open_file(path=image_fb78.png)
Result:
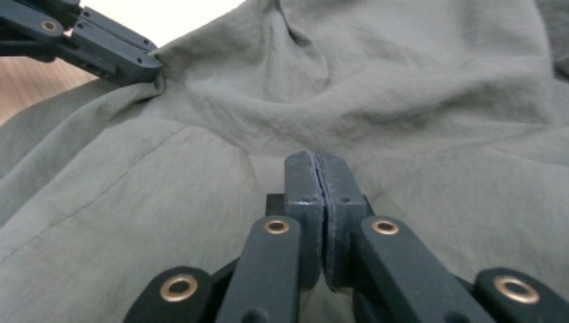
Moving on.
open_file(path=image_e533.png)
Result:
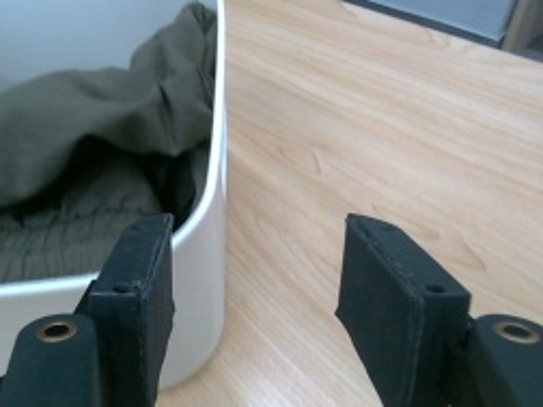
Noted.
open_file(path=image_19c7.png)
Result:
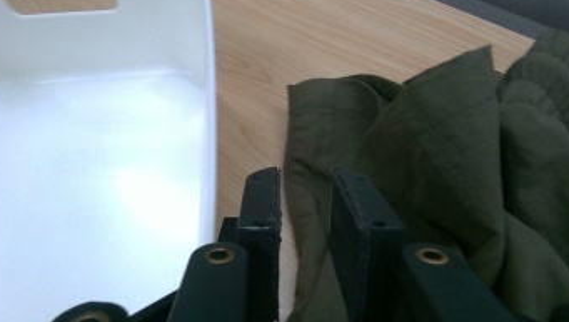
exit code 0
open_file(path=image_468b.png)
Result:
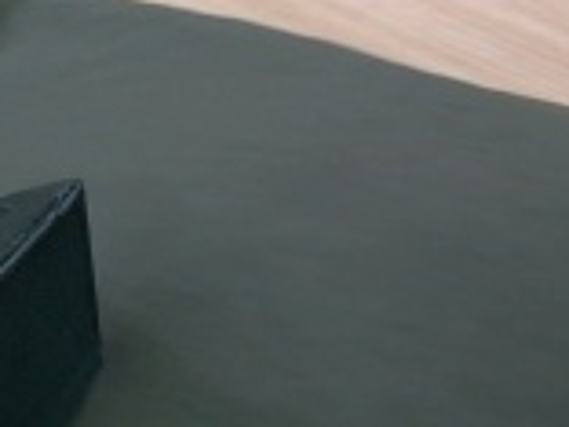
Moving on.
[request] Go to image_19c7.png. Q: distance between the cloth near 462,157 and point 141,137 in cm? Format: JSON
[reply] {"estimate_cm": 20.3}
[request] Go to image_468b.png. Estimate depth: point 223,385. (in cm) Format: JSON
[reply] {"estimate_cm": 12.0}
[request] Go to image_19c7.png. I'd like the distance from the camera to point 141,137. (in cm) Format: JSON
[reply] {"estimate_cm": 25.2}
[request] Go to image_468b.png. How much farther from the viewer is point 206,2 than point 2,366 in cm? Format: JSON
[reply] {"estimate_cm": 16.7}
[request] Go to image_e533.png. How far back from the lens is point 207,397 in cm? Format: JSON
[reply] {"estimate_cm": 18.7}
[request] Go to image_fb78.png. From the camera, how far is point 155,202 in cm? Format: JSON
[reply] {"estimate_cm": 12.9}
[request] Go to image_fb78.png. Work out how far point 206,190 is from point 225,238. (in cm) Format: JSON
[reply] {"estimate_cm": 2.7}
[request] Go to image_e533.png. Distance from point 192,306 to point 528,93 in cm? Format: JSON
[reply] {"estimate_cm": 27.6}
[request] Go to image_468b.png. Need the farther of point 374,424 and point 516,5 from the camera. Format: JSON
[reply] {"estimate": "point 516,5"}
